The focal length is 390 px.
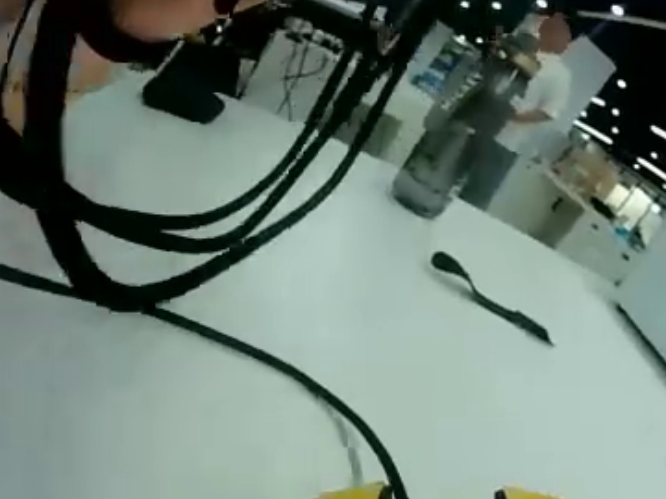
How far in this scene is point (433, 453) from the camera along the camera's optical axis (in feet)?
0.55

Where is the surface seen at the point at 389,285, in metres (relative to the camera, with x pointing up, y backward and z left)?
(-0.027, -0.288, -0.042)

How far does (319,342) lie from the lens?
20.7 centimetres

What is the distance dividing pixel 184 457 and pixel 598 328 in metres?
0.52

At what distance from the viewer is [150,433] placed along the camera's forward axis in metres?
0.13

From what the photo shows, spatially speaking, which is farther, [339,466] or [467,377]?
[467,377]

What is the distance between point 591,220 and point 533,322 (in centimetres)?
286.3

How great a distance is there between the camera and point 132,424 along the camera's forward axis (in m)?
0.13

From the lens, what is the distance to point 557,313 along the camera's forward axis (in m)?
0.40

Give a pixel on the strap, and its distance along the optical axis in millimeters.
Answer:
(528, 324), 327 millimeters

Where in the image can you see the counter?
[84, 466]

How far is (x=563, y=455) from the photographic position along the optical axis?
0.639 ft

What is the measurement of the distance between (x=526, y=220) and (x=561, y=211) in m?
0.37

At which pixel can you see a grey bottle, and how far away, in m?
[441,167], 0.422 m

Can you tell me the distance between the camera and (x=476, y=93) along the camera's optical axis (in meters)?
0.36

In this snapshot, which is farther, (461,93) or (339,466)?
(461,93)

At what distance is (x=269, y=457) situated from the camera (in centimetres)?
13.8

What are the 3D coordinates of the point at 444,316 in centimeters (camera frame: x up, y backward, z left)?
(-5.1, -28.5, -8.4)

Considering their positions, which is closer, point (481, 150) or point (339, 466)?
point (339, 466)

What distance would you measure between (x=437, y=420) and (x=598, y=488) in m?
0.13
